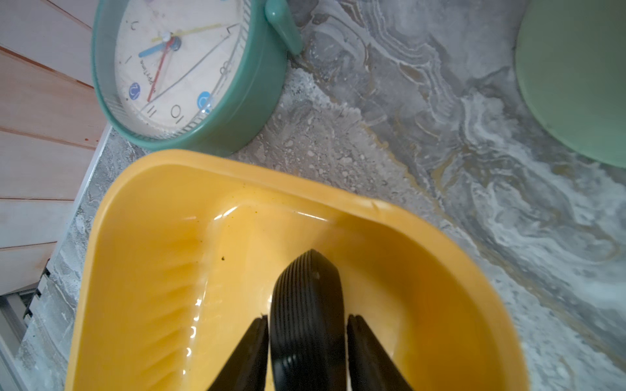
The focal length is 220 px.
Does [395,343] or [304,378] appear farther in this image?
[395,343]

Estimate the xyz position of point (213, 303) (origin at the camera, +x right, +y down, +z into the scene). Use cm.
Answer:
(-6.6, 6.9, 15.5)

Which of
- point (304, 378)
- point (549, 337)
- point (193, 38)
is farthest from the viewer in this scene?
point (193, 38)

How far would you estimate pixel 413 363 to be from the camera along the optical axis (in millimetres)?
113

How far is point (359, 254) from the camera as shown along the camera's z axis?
0.415ft

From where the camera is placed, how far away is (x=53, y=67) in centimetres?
20.5

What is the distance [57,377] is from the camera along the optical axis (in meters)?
0.21

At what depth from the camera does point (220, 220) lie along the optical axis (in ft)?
0.50

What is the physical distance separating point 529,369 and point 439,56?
151 millimetres

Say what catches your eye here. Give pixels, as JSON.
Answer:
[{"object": "mouse", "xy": [306, 298]}]

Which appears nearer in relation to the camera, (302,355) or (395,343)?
(302,355)

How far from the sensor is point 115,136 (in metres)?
0.19

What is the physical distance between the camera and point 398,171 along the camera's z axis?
4.79 inches

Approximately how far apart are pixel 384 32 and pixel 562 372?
0.18 meters

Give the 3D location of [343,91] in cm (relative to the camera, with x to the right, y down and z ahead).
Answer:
(2.2, -6.1, 13.1)

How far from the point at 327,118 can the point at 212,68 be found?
6.9 centimetres

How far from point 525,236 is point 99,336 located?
212mm

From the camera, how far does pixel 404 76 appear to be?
121 mm
